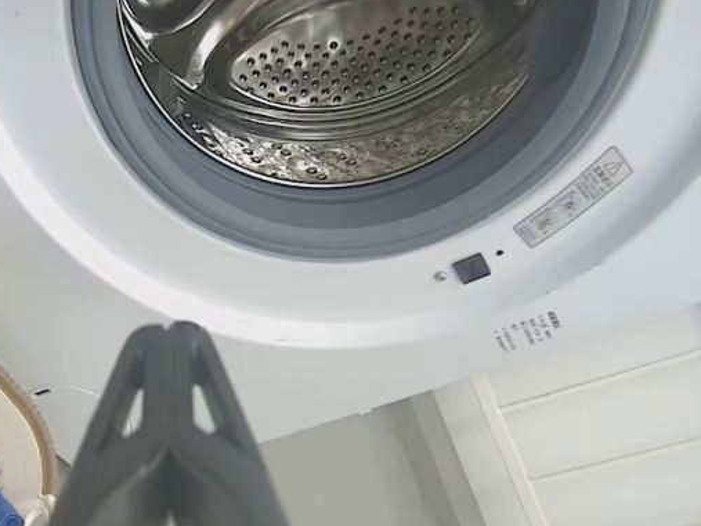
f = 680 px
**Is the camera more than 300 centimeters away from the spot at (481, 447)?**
No.

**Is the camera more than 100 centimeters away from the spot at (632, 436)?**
Yes.

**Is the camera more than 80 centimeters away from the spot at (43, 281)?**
No.

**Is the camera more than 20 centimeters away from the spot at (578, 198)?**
Yes.

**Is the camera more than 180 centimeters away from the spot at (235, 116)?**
No.

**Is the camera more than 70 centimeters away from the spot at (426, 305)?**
No.

